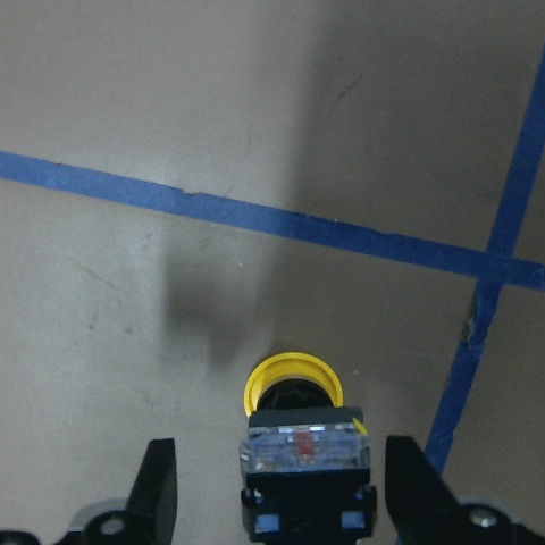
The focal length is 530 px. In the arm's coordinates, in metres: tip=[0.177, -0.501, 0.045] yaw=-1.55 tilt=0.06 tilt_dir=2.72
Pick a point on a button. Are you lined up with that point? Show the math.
Button: pixel (294, 386)
Spot straight below the gripper: (278, 463)
Gap right in the picture ≈ 0.007 m
Gap up in the picture ≈ 0.013 m
Picture right, in the arm's axes = (cos(yaw), sin(yaw)) = (cos(-1.55), sin(-1.55)) = (0.021, -1.000)
Picture up, in the arm's axes = (-sin(yaw), cos(yaw)) = (1.000, 0.021)
Move = gap right * picture right + gap up * picture up = 0.007 * (0.021, -1.000) + 0.013 * (1.000, 0.021) = (0.013, -0.007) m
New position = tip + move = (0.177, -0.501) + (0.013, -0.007) = (0.190, -0.508) m
Length of the move = sqrt(0.013^2 + (-0.007)^2) = 0.015 m
Lined up (within 0.02 m)? 0.015 < 0.02, so yes
